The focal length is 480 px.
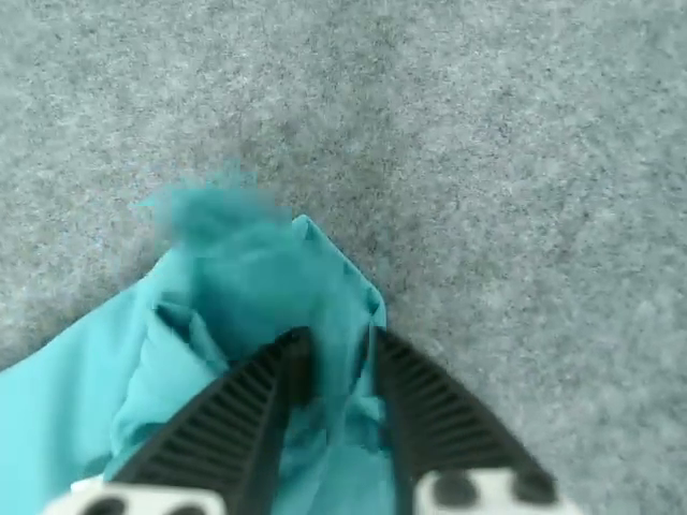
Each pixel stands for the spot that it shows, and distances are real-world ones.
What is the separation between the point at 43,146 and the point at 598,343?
0.23 m

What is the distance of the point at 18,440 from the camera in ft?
0.53

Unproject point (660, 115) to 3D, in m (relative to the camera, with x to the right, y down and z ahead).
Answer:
(0.131, -0.059, 0.200)

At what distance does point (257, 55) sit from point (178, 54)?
33 millimetres

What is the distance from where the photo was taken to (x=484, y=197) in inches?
7.63

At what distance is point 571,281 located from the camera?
18.8 centimetres

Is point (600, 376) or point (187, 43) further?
point (187, 43)

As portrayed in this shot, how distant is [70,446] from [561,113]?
8.70 inches

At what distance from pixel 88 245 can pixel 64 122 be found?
0.05m

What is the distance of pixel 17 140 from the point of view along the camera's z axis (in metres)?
0.20

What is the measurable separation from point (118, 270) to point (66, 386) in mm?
47

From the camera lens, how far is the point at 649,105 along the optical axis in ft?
0.66

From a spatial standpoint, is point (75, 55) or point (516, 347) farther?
point (75, 55)

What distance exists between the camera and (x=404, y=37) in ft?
0.68

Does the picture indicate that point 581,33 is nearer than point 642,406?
No

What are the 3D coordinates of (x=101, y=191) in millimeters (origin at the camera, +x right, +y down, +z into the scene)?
(-97, -27, 196)

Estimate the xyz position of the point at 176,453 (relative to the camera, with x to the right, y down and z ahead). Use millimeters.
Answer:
(-29, 34, 86)

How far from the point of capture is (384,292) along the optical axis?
7.38 inches

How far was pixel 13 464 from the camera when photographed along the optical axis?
6.37 inches

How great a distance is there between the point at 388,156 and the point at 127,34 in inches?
4.86

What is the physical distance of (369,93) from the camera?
7.95 inches
